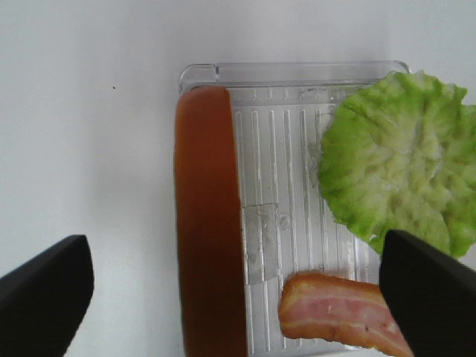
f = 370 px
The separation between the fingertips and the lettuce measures 14.0 cm.
